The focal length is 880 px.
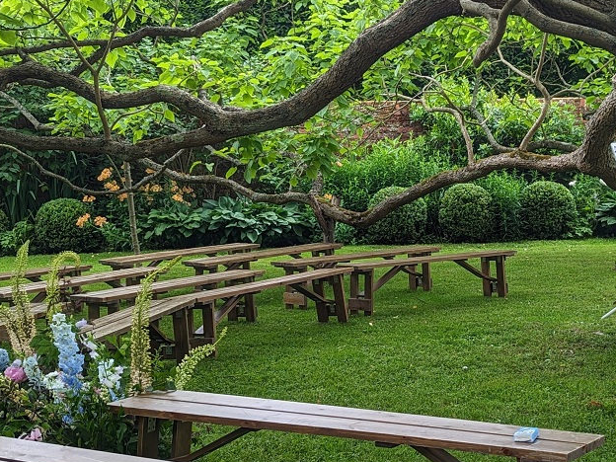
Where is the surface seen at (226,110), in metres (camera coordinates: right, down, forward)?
(-0.56, -0.84, 6.28)

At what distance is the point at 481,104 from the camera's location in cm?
1312

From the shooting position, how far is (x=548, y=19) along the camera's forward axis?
13.9 feet

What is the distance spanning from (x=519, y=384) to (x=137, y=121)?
483cm

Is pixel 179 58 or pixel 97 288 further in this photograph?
pixel 97 288

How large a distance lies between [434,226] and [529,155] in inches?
230

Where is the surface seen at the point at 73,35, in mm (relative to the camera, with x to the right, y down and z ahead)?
(-1994, -1677, 7862)

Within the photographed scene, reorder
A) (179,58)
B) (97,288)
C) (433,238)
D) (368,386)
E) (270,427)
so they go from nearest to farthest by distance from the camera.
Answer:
(270,427) → (368,386) → (179,58) → (97,288) → (433,238)

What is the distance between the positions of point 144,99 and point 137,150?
1.37 feet

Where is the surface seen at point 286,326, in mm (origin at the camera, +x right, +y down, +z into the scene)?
(-180, 828, 7722)

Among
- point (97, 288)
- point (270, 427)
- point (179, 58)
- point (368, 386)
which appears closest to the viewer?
point (270, 427)

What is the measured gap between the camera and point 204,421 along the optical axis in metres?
3.20

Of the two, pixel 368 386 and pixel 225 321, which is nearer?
pixel 368 386

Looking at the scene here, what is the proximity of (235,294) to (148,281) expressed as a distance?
3.16 metres

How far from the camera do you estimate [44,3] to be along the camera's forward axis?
23.2 ft

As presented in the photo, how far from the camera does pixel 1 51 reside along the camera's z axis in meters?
5.94

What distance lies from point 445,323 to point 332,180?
7.83 metres

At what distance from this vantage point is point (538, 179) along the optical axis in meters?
15.4

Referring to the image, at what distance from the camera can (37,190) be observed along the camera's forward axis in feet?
52.4

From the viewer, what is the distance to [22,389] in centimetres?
353

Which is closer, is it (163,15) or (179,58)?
(179,58)

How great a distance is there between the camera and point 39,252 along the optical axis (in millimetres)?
14899

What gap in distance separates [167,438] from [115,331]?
136 centimetres
